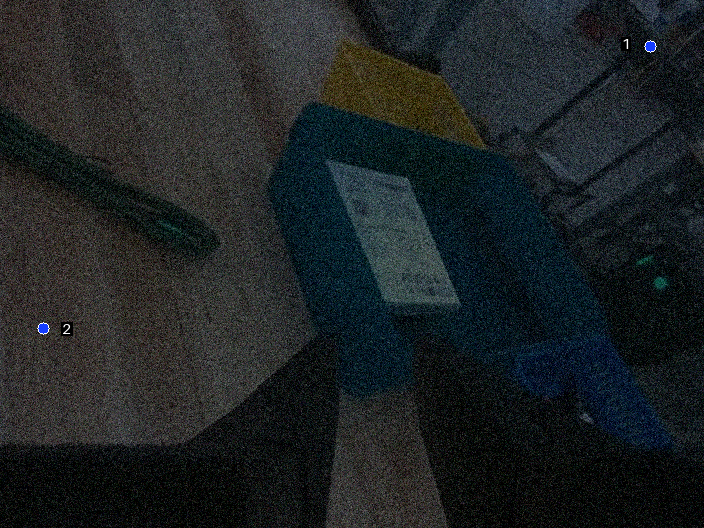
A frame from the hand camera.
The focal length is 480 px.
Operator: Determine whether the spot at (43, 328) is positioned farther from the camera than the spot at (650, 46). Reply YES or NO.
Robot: NO
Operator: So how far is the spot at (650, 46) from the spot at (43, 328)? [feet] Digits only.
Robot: 11.1
